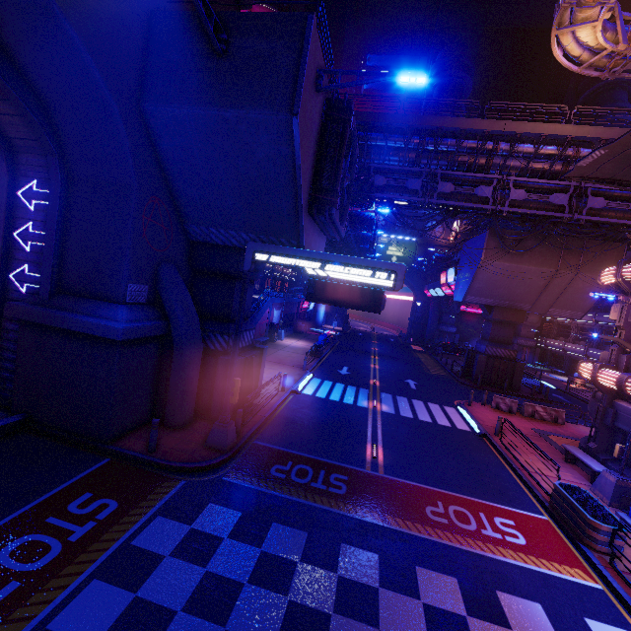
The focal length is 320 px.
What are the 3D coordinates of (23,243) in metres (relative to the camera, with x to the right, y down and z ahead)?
(-10.10, -2.50, 10.90)

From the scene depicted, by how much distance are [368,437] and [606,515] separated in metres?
8.05

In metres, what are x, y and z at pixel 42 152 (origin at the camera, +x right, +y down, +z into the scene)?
(-8.97, -5.37, 10.38)

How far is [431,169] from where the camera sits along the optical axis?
24375mm

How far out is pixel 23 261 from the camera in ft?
35.8

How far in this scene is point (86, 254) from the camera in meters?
10.5

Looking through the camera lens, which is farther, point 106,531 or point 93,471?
point 93,471

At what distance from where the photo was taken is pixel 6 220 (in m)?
10.8

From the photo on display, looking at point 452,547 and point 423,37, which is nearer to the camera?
point 452,547

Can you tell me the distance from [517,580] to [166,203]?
50.2 ft

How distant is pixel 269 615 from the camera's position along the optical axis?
595cm

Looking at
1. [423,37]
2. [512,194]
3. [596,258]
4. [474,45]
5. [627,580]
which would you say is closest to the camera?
[627,580]

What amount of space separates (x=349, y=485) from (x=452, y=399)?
1548cm

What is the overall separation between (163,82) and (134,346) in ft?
27.0

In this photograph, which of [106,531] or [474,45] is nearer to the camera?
[106,531]

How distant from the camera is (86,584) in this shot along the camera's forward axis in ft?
19.6

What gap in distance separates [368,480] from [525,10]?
9318cm

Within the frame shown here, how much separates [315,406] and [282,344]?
16.0 metres

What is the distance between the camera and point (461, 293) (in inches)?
1195

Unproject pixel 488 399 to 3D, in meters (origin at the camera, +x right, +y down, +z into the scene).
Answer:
(13.67, 6.66, 24.92)

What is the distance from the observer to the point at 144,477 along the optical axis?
9.18 m

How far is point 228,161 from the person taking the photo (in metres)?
10.2

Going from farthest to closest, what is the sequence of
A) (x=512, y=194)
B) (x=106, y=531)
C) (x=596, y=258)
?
1. (x=596, y=258)
2. (x=512, y=194)
3. (x=106, y=531)
